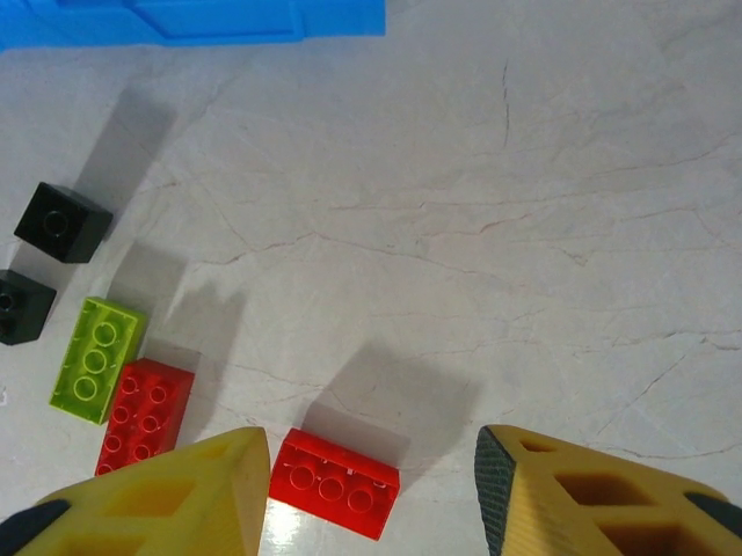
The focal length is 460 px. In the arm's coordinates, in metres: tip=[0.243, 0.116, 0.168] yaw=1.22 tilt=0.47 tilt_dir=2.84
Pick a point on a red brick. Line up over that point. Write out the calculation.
Red brick: at (334, 482)
Spot straight below the gripper: (379, 345)
Offset right in the picture: about -0.024 m
Offset up in the picture: about -0.067 m
Picture right, in the arm's axes = (cos(yaw), sin(yaw)) = (cos(1.22), sin(1.22)) = (0.344, 0.939)
Picture up, in the arm's axes = (-sin(yaw), cos(yaw)) = (-0.939, 0.344)
Move = offset right * picture right + offset up * picture up = -0.024 * (0.344, 0.939) + (-0.067) * (-0.939, 0.344) = (0.055, -0.046) m
New position = tip + move = (0.243, 0.116) + (0.055, -0.046) = (0.298, 0.070) m
Length of the move = sqrt(0.055^2 + (-0.046)^2) = 0.072 m
Already lined up (within 0.02 m)? 0.072 >= 0.02, so no
